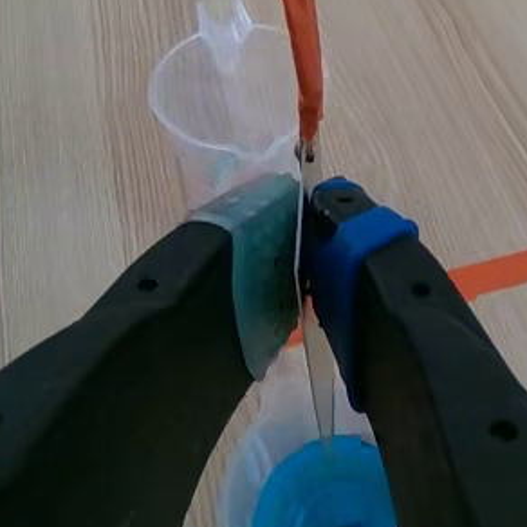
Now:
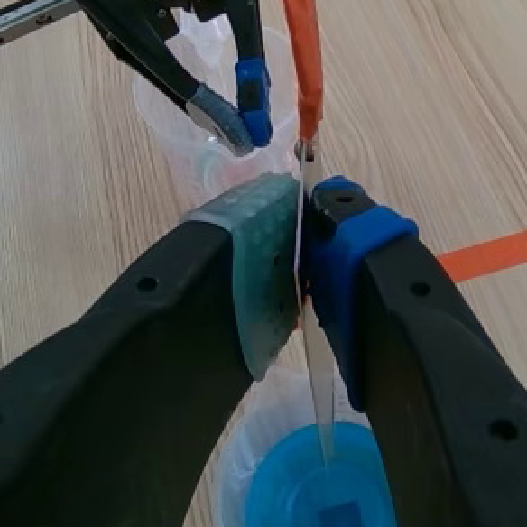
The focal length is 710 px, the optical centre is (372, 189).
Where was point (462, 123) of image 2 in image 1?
[481, 136]
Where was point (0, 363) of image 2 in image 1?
[2, 369]
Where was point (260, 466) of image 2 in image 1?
[267, 482]
